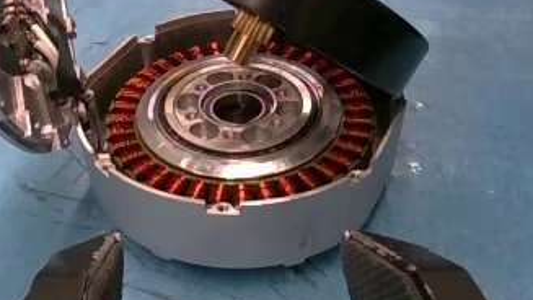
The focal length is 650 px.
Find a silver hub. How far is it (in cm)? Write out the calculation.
Location: (215, 118)
Edges: (135, 121), (341, 114)
Apparent span = sqrt((341 - 135)**2 + (121 - 114)**2) = 206 px
True span ~ 5.7 cm
Depth = focal length * true span / apparent span = 650 * 5.7 / 206 = 18.0 cm
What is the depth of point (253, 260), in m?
0.163
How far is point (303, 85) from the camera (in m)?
0.188
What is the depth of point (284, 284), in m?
0.173
